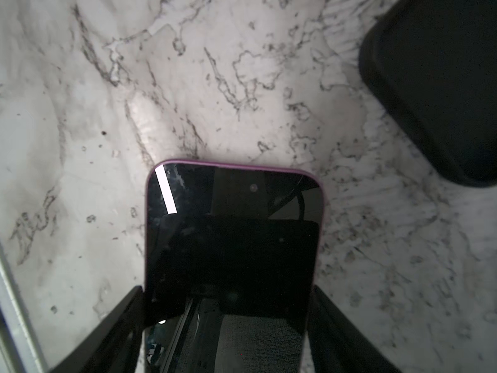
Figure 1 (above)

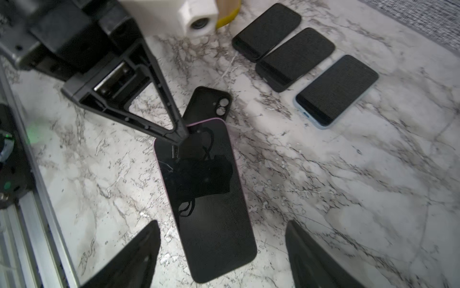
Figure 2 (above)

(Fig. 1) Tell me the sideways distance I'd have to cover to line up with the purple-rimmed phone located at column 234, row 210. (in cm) Right: 0.4 cm.
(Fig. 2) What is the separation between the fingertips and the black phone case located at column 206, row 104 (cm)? 23.0 cm.
